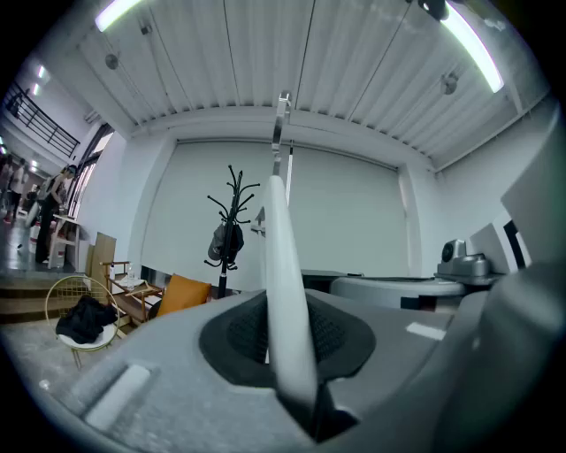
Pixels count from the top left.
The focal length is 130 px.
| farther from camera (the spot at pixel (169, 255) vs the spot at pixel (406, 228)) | The spot at pixel (406, 228) |
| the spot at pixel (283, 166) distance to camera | 157 cm |
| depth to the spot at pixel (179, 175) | 147 cm |
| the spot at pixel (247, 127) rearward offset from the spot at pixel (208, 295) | 47 cm |
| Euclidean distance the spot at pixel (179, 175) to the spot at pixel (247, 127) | 110 cm |
